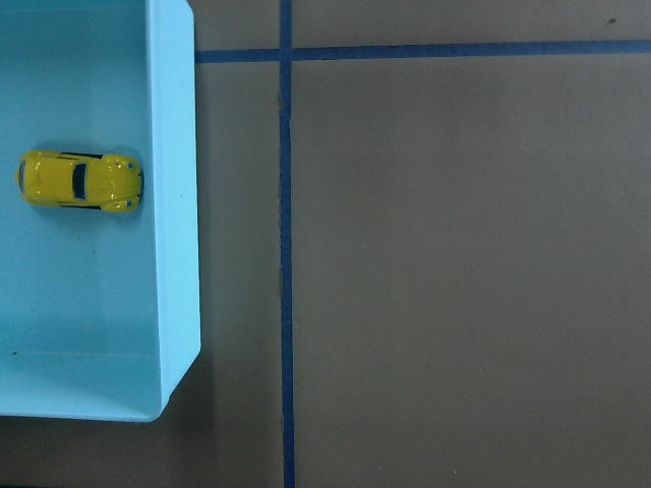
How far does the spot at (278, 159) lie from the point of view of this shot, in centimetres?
40.2 cm
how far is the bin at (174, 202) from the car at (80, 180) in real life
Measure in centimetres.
9.3 cm
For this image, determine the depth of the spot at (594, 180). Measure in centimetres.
38.2 cm
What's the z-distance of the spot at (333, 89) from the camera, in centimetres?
39.3 cm
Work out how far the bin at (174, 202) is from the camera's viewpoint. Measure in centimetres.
35.4 cm
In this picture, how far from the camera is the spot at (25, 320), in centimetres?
43.4 cm
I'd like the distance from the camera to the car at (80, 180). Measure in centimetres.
38.3 cm
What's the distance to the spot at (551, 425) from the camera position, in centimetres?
40.5 cm
